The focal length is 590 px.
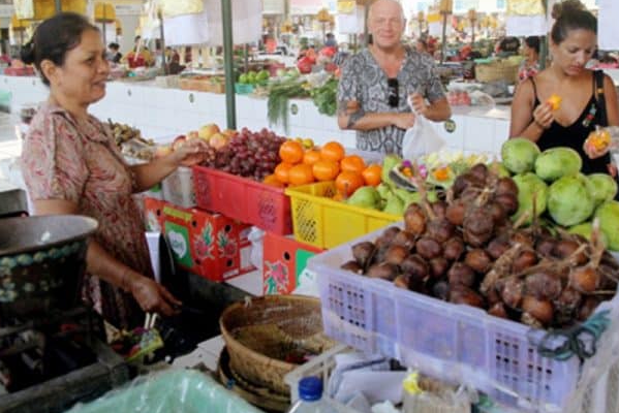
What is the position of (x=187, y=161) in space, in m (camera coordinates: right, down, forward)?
(-0.58, -0.22, 2.82)

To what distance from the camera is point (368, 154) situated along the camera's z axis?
121 inches

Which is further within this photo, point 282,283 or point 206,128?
point 206,128

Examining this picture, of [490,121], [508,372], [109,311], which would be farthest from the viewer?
[490,121]

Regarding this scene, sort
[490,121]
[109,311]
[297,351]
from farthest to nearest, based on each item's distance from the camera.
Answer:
1. [490,121]
2. [109,311]
3. [297,351]

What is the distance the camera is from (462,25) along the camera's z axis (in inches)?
915

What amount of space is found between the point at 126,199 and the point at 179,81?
5.49m

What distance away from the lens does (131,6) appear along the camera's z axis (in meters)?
22.4

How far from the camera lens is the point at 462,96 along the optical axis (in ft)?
17.6

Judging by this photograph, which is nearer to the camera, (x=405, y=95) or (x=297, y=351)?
(x=297, y=351)

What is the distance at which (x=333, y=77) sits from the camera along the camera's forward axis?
5.90 m

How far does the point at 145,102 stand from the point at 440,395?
7408mm

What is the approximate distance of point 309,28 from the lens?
29.5 meters

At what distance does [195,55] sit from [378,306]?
37.6 ft

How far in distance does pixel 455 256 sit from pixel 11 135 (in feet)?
23.0

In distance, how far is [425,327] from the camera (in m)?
1.16

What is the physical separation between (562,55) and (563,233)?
54.7 inches

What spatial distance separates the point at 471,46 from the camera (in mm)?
14718

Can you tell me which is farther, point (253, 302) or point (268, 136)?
point (268, 136)

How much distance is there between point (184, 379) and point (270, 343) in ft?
1.92

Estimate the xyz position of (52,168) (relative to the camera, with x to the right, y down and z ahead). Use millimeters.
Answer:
(-825, -121, 1879)

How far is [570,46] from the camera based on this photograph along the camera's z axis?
236 cm

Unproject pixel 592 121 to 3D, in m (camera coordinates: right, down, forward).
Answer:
(1.17, -0.35, 2.47)
